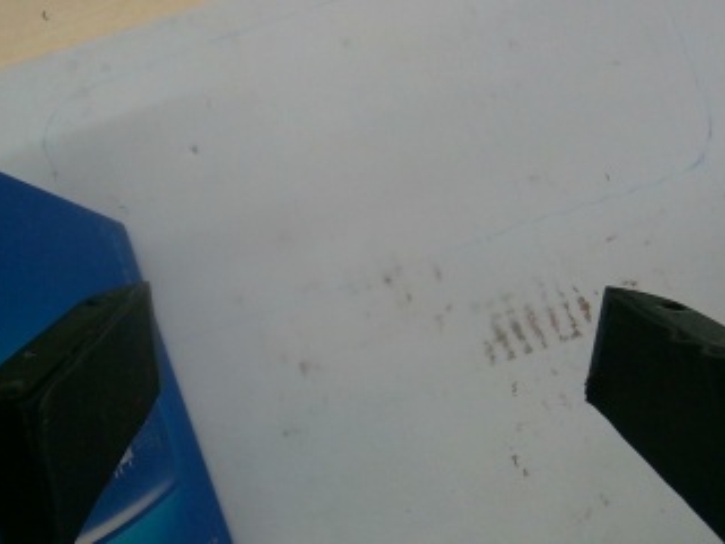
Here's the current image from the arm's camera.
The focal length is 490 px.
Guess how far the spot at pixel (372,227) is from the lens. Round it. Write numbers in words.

Thirty-one centimetres.

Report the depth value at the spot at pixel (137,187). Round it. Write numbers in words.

Thirty-one centimetres.

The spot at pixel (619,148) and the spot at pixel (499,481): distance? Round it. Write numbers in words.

Twenty-two centimetres.

